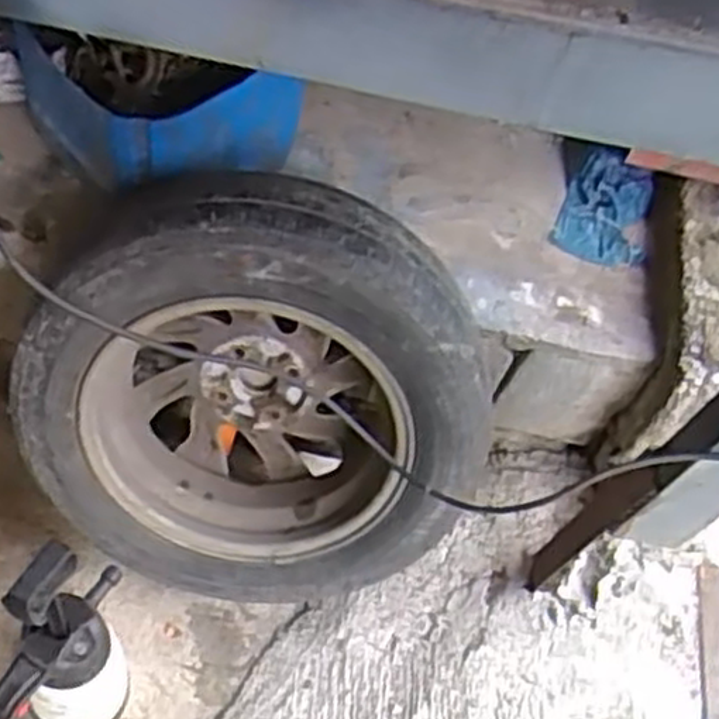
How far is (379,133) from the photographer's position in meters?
1.39

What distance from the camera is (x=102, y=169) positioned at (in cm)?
110.7

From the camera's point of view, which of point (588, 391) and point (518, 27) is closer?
point (518, 27)

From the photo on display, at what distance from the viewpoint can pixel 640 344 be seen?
1.27 m

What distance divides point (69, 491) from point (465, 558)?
550mm

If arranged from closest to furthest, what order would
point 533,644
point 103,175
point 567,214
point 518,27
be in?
point 518,27
point 103,175
point 533,644
point 567,214

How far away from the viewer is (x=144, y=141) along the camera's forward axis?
1037 mm

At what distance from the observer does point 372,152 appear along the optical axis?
4.399 ft

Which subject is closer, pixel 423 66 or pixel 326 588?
pixel 423 66

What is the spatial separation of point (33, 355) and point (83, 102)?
0.916ft

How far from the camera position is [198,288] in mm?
1014

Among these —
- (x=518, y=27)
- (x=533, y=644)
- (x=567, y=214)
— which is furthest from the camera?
(x=567, y=214)

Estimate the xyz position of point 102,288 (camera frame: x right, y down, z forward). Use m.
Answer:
(-0.270, -0.075, 1.019)

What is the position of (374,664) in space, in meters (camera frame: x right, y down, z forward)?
(0.020, 0.398, 1.259)

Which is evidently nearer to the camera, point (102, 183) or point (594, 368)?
point (102, 183)

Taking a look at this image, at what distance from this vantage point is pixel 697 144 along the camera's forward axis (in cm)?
61.2

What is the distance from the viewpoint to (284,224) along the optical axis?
98.9 cm

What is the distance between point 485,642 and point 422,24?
89.4 centimetres

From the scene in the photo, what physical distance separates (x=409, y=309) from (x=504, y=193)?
1.339 feet

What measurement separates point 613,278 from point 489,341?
0.21m

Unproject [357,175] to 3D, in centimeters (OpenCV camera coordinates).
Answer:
(-0.4, -24.4, 132.5)

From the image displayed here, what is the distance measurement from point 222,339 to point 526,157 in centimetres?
51.8

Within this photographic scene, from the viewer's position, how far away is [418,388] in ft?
3.52
